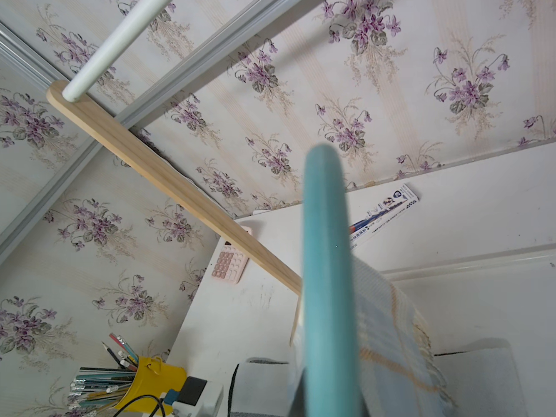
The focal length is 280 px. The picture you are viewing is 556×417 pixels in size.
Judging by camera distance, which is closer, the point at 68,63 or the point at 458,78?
the point at 458,78

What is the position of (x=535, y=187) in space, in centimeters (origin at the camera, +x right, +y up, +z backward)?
(40.9, 3.2, -38.7)

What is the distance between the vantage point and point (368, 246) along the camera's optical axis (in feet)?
1.746

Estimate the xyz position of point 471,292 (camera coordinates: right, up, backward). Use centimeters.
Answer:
(28.3, -11.5, -36.6)

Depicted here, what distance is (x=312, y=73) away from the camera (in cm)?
52.7

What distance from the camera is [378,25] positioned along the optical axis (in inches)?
16.94

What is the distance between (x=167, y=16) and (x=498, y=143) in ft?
2.108

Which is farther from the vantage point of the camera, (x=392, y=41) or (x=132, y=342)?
(x=132, y=342)

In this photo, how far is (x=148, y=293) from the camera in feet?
2.628

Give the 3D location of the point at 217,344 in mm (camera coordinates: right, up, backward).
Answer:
(-131, -289, -655)

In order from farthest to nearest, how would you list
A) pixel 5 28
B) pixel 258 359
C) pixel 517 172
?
pixel 5 28, pixel 258 359, pixel 517 172

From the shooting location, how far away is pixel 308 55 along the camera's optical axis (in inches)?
19.91

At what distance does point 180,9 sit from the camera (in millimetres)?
527

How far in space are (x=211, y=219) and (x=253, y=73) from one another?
0.998 feet

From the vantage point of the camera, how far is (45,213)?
2.252 ft

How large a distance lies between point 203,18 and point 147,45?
0.148 meters

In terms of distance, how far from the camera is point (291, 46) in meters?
0.507

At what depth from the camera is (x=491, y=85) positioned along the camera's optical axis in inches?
16.54

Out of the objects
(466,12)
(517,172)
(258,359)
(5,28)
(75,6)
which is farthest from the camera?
(5,28)

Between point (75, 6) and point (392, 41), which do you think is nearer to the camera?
point (392, 41)

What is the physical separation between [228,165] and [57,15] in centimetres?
40.6

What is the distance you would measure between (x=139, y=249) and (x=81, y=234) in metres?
0.128

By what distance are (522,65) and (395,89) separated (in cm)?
19.3
